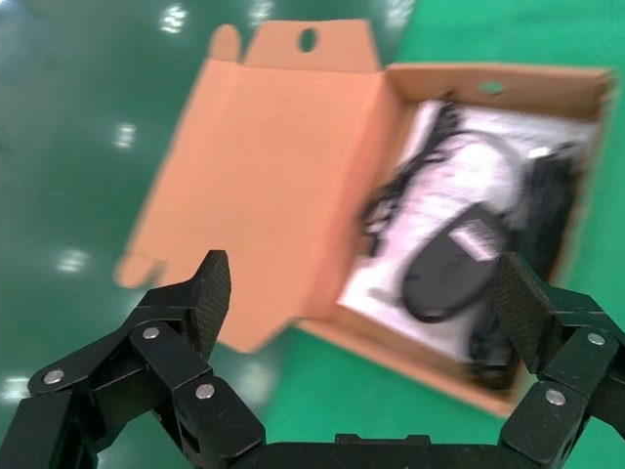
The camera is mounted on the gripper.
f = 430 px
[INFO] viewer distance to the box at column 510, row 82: 30 centimeters
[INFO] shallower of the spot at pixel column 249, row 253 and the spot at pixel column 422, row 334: the spot at pixel column 422, row 334
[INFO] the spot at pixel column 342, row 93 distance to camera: 38 centimeters
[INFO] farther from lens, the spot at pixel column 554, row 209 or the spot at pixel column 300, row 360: the spot at pixel column 300, row 360
